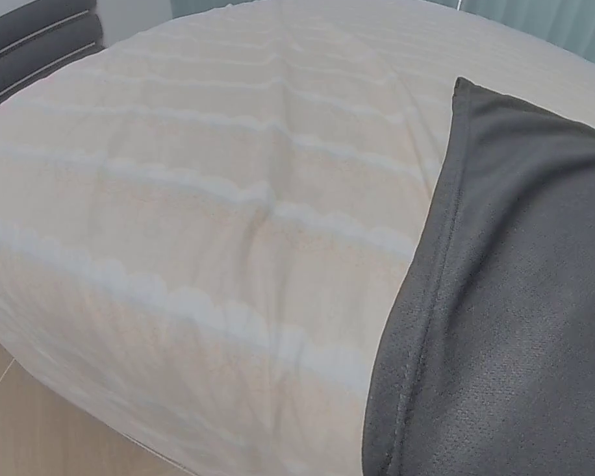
The spot at (557, 49) or the spot at (392, 347), farther from camera?
=> the spot at (557, 49)
Given 240 millimetres, is the spot at (345, 95) nearer the camera than that? True or false?
=> false
Estimate depth: the spot at (376, 312). Use millimetres. A rough figure will do. Spell it out.
=> one hundred forty-eight millimetres
Say which is more distant from the camera: the spot at (482, 386) or the spot at (486, 71).
=> the spot at (486, 71)
Looking at this photo, what's the depth of the spot at (292, 252)? Use millimetres. A rough figure will do. Spell it out.
=> one hundred seventy-five millimetres
Roughly how far is the spot at (345, 95) from the spot at (376, 312) in the actual scene? Use millimetres. A rough figure will do. Spell it out.
=> two hundred forty millimetres
Taking depth into account, what's the distance between the spot at (486, 71) and the spot at (557, 49)? Use millimetres. A rough figure will do. Spell it out.
=> eight hundred thirty-five millimetres
